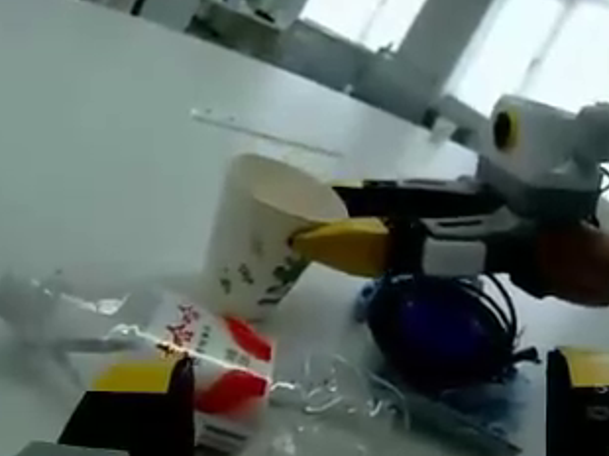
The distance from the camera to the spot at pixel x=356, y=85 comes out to 97 inches.
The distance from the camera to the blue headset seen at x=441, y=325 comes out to 11 inches.
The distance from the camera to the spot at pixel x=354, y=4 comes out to 141 inches.
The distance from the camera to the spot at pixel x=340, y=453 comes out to 7 inches.
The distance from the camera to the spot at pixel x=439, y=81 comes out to 113 inches.
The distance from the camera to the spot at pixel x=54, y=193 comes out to 10 inches.
